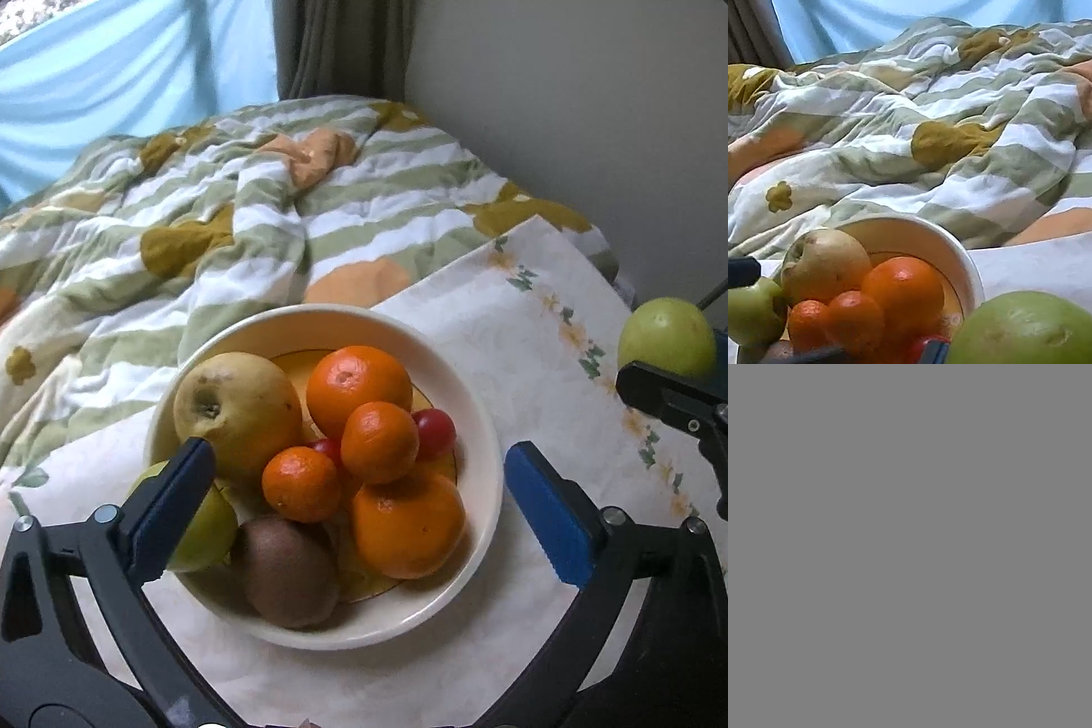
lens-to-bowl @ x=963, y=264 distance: 24.9 cm
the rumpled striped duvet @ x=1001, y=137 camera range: 60.8 cm
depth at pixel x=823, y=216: 72.4 cm
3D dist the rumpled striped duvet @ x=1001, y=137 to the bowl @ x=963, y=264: 39.5 cm
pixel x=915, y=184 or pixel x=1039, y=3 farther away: pixel x=1039, y=3
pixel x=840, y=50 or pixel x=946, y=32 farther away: pixel x=840, y=50
